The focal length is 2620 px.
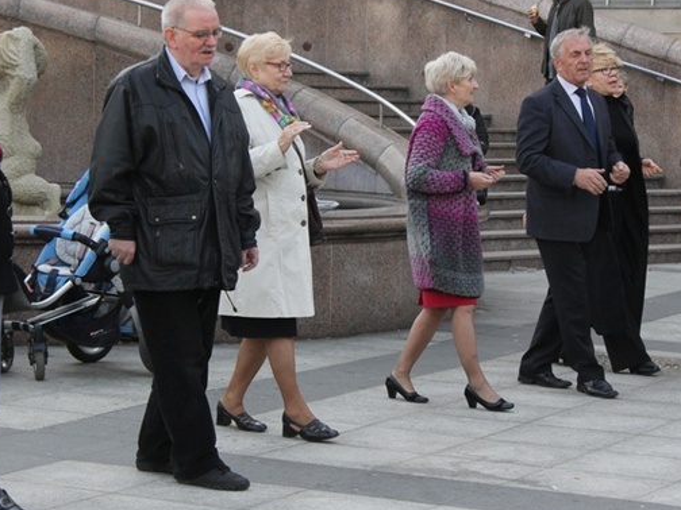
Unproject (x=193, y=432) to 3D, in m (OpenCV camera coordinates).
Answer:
(-0.57, 0.69, 10.13)

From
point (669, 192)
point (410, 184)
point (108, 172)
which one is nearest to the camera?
point (108, 172)

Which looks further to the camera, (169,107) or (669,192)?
(669,192)

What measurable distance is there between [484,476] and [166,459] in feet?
4.23

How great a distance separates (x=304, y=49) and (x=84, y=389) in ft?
50.0

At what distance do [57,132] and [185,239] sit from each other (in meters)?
13.4

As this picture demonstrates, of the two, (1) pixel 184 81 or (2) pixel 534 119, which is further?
(2) pixel 534 119

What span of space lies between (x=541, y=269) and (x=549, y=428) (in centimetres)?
1095

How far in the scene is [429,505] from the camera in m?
9.88

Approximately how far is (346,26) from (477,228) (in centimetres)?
1552

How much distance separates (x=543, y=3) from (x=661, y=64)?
1344mm

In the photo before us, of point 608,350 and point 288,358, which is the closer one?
point 288,358

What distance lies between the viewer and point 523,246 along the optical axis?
24.0 metres

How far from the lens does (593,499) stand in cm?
1008

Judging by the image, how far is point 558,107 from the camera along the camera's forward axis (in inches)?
539

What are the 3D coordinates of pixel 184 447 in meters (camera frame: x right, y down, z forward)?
(-0.60, 0.74, 10.14)

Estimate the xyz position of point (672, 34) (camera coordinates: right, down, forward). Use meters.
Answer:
(3.88, -2.58, 30.73)

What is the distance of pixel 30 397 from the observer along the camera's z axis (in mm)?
13259

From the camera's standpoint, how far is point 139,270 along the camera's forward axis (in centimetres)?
993

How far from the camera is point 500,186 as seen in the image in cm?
2566

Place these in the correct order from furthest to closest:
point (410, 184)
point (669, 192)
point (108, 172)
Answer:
1. point (669, 192)
2. point (410, 184)
3. point (108, 172)

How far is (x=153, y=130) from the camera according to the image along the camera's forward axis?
9.94 metres

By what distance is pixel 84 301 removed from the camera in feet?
46.6
